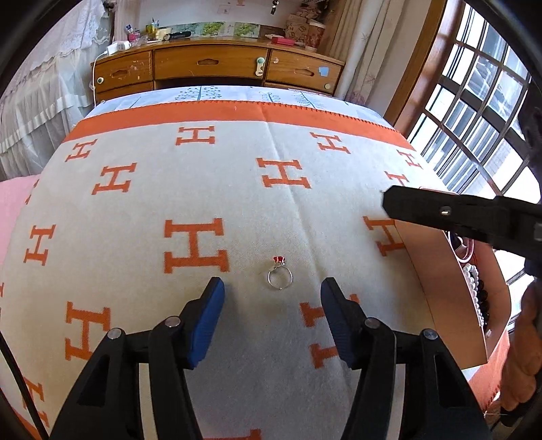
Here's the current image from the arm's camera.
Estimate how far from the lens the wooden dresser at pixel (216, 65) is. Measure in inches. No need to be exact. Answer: That's 26in.
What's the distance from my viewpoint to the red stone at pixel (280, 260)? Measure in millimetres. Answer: Roughly 142mm.
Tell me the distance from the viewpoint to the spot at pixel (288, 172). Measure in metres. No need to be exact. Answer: 0.20m.
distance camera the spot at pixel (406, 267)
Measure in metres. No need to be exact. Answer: I'd say 0.16m.
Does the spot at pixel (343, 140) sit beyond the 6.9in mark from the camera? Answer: Yes.
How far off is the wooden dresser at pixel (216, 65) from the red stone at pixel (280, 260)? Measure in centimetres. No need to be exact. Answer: Approximately 90cm.
